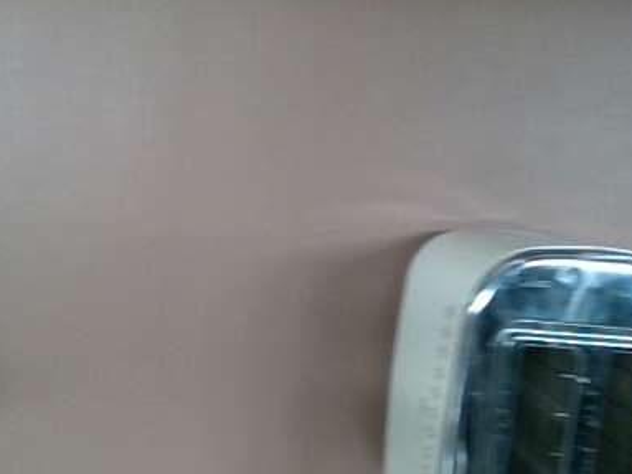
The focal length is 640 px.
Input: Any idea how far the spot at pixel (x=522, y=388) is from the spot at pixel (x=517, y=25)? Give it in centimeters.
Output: 29.2 cm.
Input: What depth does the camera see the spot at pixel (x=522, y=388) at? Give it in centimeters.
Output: 44.1 cm.
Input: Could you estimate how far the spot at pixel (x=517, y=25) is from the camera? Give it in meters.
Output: 0.539 m.
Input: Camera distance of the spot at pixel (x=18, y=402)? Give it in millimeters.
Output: 525 mm.
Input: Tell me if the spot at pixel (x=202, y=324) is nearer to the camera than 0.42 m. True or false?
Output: False.
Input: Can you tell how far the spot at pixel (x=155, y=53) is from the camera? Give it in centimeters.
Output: 51.4 cm.
